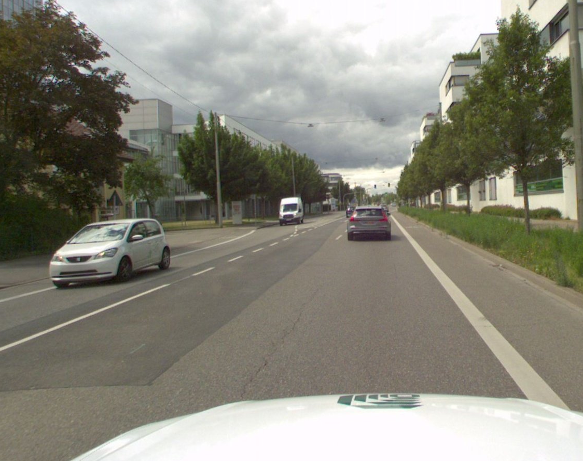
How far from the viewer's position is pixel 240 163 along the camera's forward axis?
48631 mm

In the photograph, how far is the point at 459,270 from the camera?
10857 mm

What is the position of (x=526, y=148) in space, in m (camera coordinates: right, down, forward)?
(7.71, -2.63, 15.34)

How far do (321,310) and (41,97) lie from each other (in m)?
17.1

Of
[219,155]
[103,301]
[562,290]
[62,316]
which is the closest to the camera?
[562,290]

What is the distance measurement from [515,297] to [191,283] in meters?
6.56

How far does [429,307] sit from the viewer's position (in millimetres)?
7169

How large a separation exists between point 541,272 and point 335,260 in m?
5.74

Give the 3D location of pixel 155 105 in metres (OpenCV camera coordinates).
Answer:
(-19.82, -18.80, 79.65)

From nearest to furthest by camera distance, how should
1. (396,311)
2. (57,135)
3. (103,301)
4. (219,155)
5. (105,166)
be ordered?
(396,311), (103,301), (57,135), (105,166), (219,155)

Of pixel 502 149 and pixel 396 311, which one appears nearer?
pixel 396 311

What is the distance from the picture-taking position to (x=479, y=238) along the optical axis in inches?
596

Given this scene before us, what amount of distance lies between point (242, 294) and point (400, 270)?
12.7 feet

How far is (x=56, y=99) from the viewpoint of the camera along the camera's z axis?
20.7 m

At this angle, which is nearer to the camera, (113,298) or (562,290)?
(562,290)

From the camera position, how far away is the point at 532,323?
19.4 ft

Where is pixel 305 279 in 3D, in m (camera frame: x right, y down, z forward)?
(0.36, 0.98, 10.47)

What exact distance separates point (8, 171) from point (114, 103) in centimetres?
486

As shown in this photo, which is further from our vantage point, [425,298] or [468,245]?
[468,245]

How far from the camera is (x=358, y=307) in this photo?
7385 millimetres

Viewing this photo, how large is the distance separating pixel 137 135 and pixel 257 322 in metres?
79.9

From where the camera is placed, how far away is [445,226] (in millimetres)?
23642

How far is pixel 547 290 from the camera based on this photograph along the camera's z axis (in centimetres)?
797
